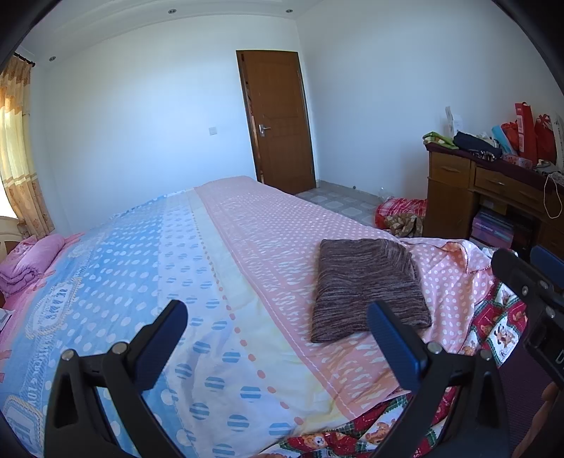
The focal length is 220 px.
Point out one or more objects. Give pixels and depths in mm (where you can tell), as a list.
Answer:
- bed (218, 247): 644 mm
- brown door (278, 123): 2472 mm
- dotted sheet (148, 282): 522 mm
- pink quilt (28, 264)

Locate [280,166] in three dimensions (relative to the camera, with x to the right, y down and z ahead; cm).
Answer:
(4.8, -97.2, 271.3)

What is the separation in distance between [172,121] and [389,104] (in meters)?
2.307

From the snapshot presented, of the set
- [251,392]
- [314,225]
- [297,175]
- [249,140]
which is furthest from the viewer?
[297,175]

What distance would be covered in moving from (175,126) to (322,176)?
209.5 centimetres

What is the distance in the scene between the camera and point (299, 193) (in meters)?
2.972

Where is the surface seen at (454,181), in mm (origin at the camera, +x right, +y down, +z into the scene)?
(1026, -342, 888)

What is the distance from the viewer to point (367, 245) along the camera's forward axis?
457 millimetres

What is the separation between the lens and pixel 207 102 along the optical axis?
205.1 cm

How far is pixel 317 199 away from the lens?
2622 millimetres

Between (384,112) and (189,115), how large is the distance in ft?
6.916

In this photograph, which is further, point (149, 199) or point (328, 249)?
point (149, 199)

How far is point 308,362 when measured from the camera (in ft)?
0.958

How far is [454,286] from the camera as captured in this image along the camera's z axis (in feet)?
1.059

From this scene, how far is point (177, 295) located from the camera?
46.5 cm

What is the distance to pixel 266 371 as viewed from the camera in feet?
0.937

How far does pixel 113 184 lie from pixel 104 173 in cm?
18.0

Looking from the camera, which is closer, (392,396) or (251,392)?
(392,396)
